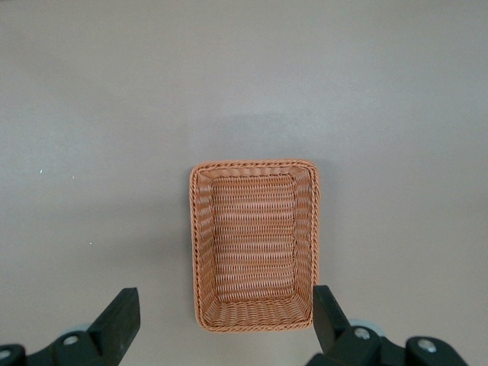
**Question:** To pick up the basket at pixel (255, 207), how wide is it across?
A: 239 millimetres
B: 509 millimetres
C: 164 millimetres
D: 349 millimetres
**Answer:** A: 239 millimetres

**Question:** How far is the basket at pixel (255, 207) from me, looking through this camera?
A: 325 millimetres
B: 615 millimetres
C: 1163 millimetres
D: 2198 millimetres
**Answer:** B: 615 millimetres

